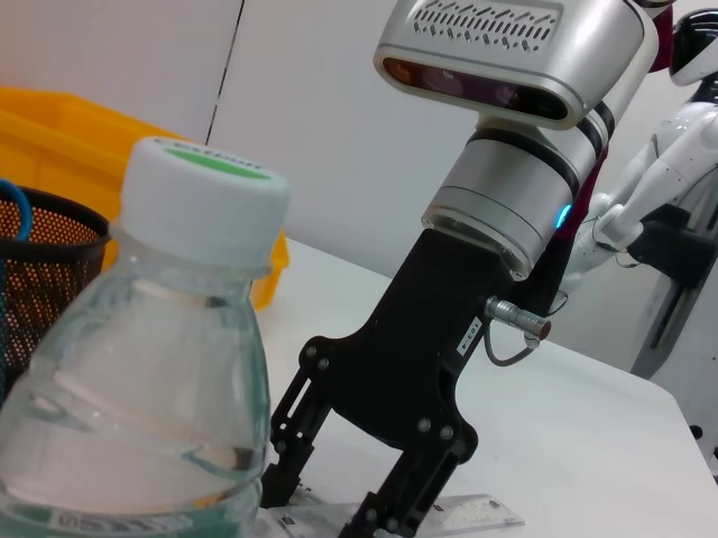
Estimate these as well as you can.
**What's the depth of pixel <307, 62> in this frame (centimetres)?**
79.5 cm

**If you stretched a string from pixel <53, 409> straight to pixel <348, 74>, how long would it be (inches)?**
27.9 in

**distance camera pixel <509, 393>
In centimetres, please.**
57.1 cm

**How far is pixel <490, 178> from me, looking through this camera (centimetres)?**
28.8 cm

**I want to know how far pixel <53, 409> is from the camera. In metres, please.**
0.130 m

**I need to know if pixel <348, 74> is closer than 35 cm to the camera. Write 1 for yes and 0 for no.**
0

